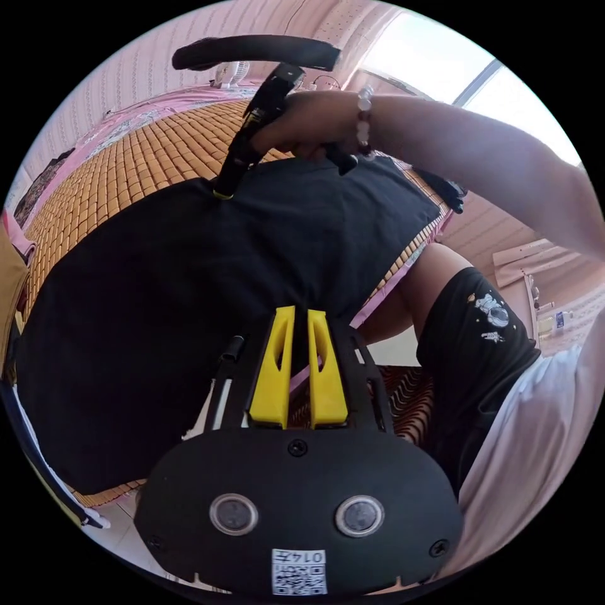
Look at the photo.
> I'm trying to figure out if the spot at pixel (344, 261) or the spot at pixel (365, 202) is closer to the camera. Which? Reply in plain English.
Going with the spot at pixel (344, 261).
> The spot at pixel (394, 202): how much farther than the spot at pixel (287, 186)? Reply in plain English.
76 millimetres.
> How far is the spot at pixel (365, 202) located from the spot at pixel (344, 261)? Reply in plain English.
I'd say 152 millimetres.
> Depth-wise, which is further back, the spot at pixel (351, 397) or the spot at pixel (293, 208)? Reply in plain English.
The more distant is the spot at pixel (293, 208).
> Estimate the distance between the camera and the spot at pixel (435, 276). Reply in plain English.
Roughly 299 millimetres from the viewpoint.
